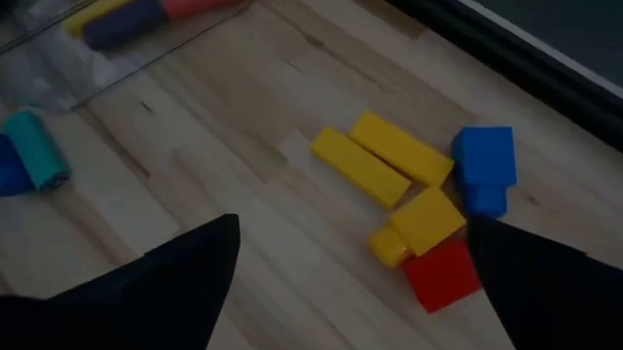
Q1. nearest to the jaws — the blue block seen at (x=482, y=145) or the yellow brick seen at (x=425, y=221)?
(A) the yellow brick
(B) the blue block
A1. A

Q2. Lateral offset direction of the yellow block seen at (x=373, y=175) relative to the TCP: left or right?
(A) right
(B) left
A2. A

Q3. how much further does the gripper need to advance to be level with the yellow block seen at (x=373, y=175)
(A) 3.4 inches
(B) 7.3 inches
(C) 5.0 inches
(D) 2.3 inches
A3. C

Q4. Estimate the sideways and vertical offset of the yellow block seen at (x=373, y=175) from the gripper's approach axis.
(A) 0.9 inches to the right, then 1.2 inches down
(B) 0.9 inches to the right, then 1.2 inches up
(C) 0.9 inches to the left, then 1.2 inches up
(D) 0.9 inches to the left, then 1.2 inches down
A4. A

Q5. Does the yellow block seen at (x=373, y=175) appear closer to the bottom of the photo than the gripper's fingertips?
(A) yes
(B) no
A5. B

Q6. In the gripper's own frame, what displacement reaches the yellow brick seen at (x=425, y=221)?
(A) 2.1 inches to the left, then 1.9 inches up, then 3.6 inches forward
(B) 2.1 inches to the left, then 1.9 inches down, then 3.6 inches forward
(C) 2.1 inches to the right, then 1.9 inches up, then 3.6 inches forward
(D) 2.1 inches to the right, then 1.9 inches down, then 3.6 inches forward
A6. D

